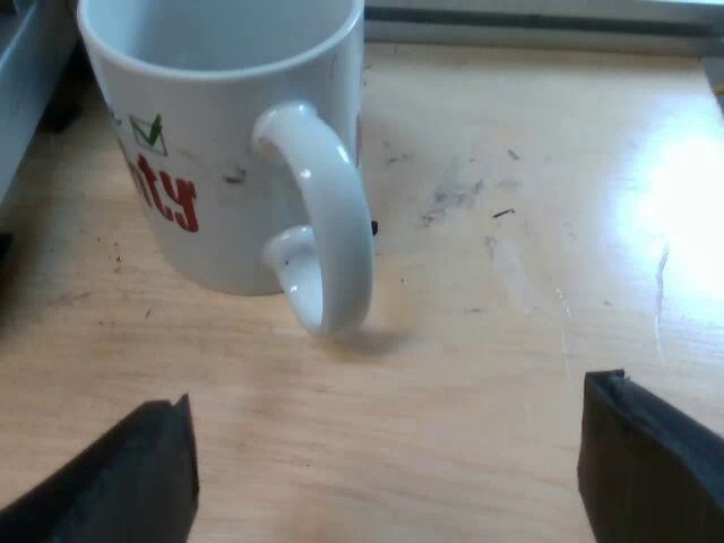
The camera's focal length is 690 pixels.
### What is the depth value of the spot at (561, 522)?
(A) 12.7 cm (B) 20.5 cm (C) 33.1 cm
(B) 20.5 cm

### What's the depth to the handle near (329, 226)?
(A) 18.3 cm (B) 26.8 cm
(A) 18.3 cm

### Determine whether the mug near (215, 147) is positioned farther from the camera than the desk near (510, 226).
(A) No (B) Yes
(A) No

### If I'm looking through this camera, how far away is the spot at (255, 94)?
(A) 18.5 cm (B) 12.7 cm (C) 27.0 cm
(A) 18.5 cm

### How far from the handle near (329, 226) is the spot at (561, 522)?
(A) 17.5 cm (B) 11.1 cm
(B) 11.1 cm

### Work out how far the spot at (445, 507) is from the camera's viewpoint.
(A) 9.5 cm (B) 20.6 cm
(B) 20.6 cm

